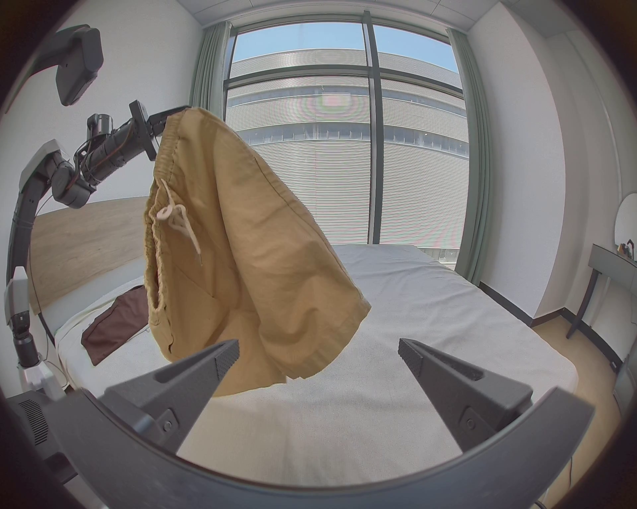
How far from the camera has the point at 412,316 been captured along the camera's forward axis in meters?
0.517

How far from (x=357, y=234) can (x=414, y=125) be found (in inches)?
44.43

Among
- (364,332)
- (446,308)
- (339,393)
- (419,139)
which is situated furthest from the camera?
(419,139)

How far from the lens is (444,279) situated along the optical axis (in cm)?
76.6

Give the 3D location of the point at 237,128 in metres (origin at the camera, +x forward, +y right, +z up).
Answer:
(1.278, -0.739, 1.161)

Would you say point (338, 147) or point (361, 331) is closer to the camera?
point (361, 331)

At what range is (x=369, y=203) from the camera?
4.923 ft

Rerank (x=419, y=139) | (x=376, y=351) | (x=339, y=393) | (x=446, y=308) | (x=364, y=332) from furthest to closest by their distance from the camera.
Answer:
(x=419, y=139)
(x=446, y=308)
(x=364, y=332)
(x=376, y=351)
(x=339, y=393)

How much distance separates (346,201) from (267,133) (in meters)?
0.947

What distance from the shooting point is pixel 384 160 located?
127.0 centimetres

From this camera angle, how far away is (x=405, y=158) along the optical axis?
124.6 centimetres

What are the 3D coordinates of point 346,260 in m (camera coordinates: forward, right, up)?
(1.051, 0.179, -0.038)

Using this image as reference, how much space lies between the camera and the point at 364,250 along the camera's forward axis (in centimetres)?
127.8

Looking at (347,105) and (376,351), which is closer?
(376,351)

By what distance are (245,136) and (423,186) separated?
163.4 cm

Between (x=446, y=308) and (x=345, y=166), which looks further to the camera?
(x=345, y=166)

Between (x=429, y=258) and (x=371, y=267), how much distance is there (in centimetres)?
50.9

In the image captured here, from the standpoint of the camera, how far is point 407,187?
1.315m

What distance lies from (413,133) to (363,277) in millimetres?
1346

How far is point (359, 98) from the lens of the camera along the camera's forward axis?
1203 mm

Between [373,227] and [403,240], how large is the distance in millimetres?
312

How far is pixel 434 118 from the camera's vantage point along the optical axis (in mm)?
1107

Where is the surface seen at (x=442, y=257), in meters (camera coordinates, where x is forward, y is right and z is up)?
(1.454, 1.219, -0.026)
